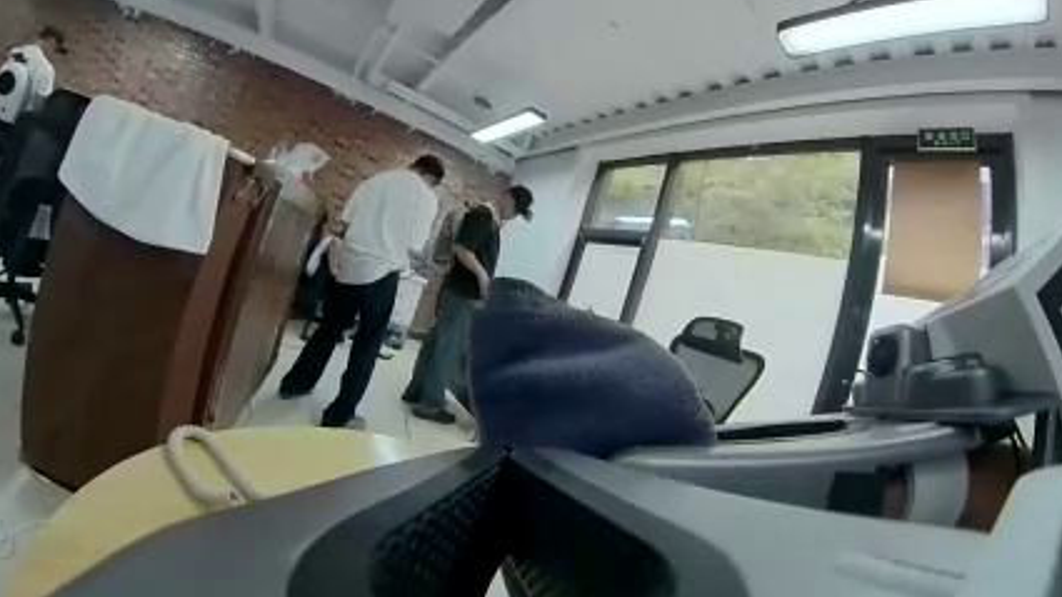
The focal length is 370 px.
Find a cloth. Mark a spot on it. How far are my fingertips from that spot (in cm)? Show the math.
Where the fingertips would meet: at (522, 438), depth ≈ 11.0 cm
Cloth: at (570, 373), depth ≈ 11.8 cm
Forward = object depth − fingertip depth = 11.8 − 11.0 = 0.8 cm
Right of the fingertips ≈ 1.6 cm
Down from the fingertips ≈ -1.9 cm
Straight-line distance = √(forward² + right² + down²) = √(0.8² + 1.6² + (-1.9)²) = 2.6 cm
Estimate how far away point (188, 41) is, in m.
2.89
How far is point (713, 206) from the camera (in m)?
2.74
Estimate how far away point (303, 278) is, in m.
3.07
